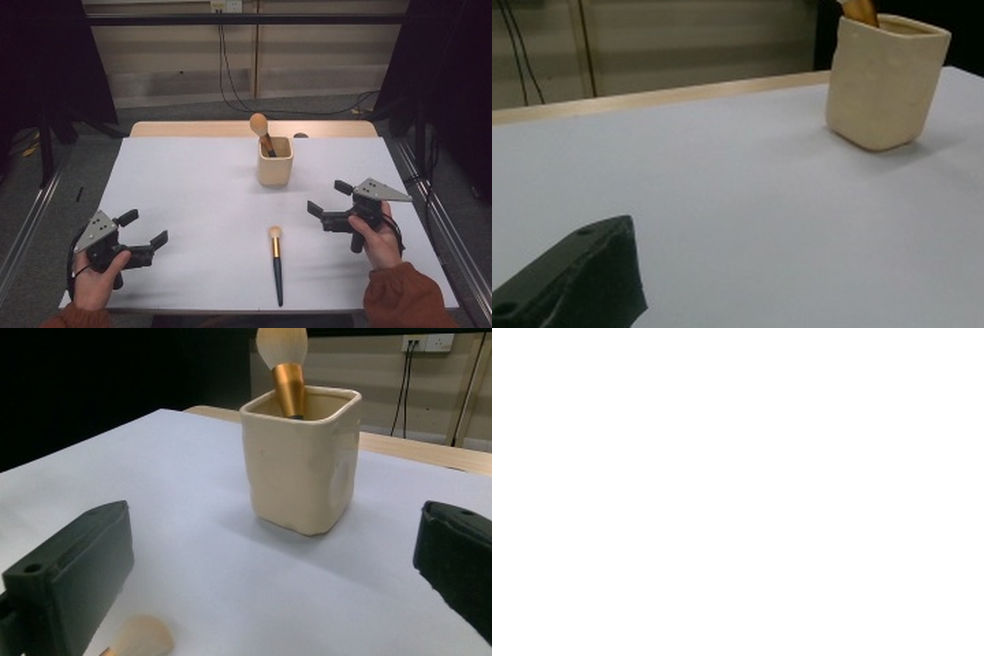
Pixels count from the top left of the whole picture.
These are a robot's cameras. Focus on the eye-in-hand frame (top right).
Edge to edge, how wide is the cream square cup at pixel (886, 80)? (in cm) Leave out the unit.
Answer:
10.0
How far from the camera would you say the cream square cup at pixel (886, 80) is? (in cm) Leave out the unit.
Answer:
35.3
